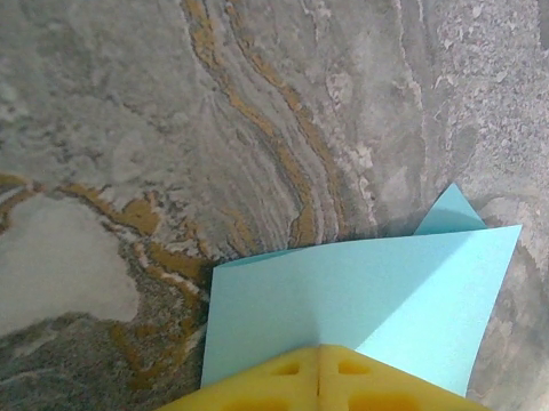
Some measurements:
Please report the distance between the lens and the folded sheet at x=359, y=293. Report lengths in meters. Answer: 0.095
Guess how far point x=408, y=377 is from the lens. Report lengths in meters. Answer: 0.074
Tell me how far into the scene point x=22, y=337 sits, measured from the camera. Report lengths in meters. Answer: 0.056
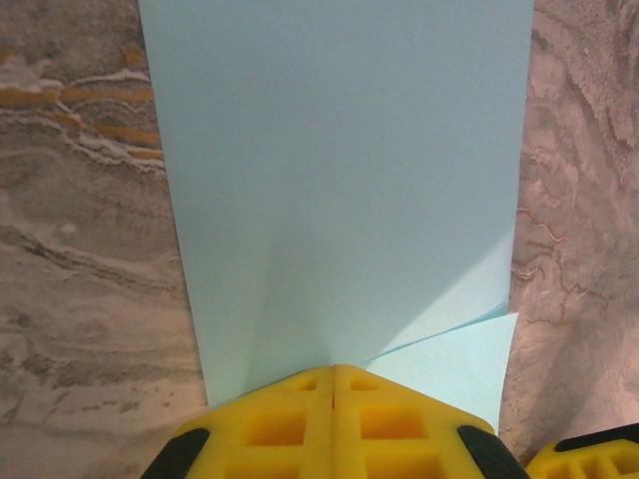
Please report the distance between the lens and the paper at x=339, y=180. Report lengths in meters. Answer: 0.089
Guess how far point x=386, y=202 is from the lens. Report lengths in meters. Answer: 0.098
Tell me how far into the scene point x=154, y=333 sits, measured from the camera. Report lengths in meters. Answer: 0.069
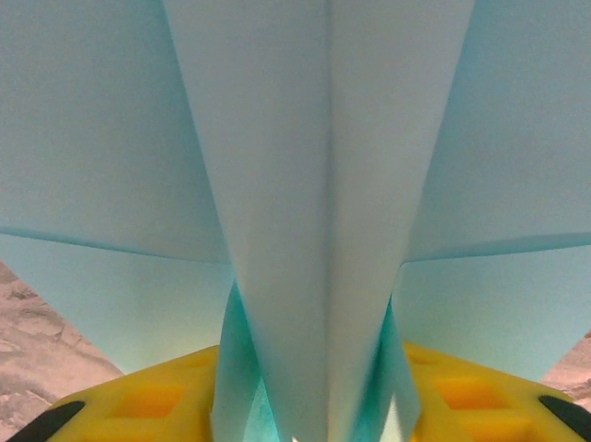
Please report the distance between the lens and the paper plane at x=316, y=186. Report lengths in meters. Answer: 0.076
Guess how far point x=274, y=310 is from the lens. Report lengths in meters. Answer: 0.082
Tell me how far into the scene point x=552, y=341 sits, measured from the camera. Report lengths in meters. Answer: 0.092
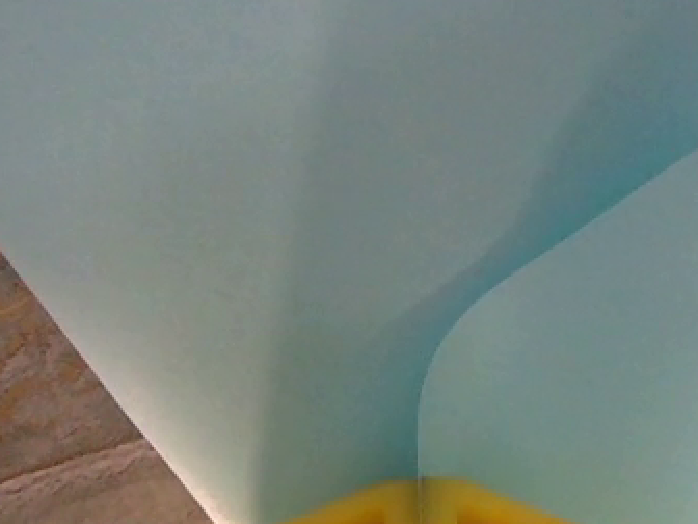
Please report the distance between the lens and the sheet at x=248, y=96. Report lengths in meters. Answer: 0.089
Guess how far point x=350, y=117 is from the lens. Report lengths in meters. Answer: 0.091
Tell me how far into the scene point x=239, y=113 sits, measured from the camera. Report lengths in meters. Answer: 0.089
